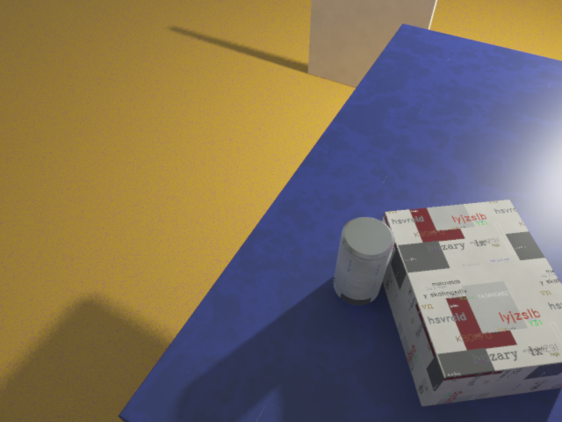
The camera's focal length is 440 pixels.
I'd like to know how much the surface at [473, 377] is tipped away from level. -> 89°
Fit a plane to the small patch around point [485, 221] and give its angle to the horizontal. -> 0°
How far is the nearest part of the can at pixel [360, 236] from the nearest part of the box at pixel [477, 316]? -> 7 mm
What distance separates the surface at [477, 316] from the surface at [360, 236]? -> 159 mm
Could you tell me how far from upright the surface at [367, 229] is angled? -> 90°
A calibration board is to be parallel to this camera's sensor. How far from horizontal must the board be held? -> 40°
